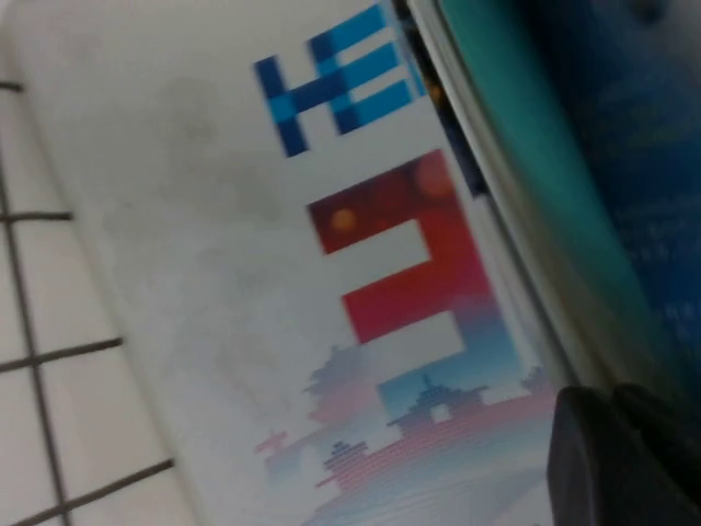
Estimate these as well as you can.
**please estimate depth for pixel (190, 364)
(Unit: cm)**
19.4

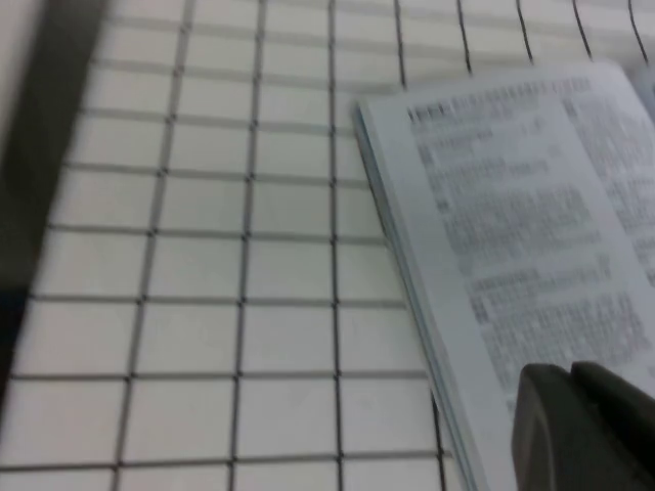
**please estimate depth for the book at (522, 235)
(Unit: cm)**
39.3

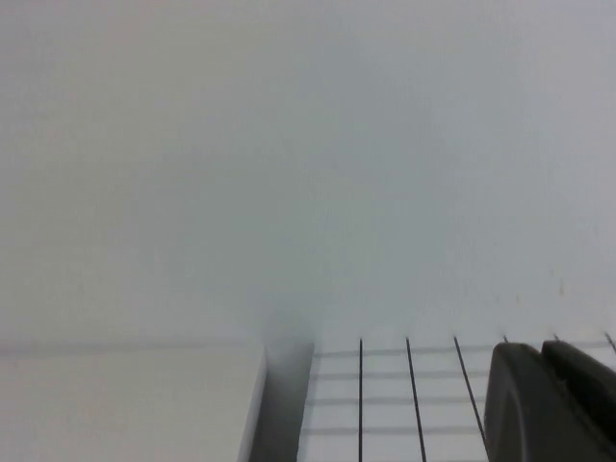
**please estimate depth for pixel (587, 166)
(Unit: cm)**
55.3

